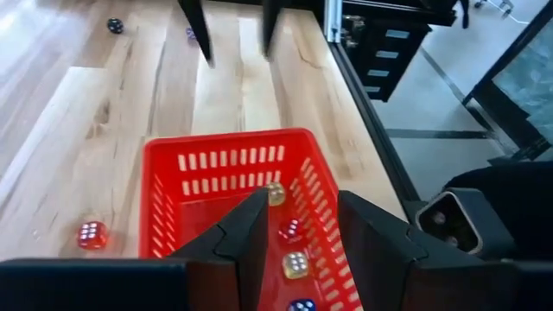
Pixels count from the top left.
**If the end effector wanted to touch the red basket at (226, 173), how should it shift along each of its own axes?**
4.9 cm to the left / 2.7 cm down / 9.6 cm forward

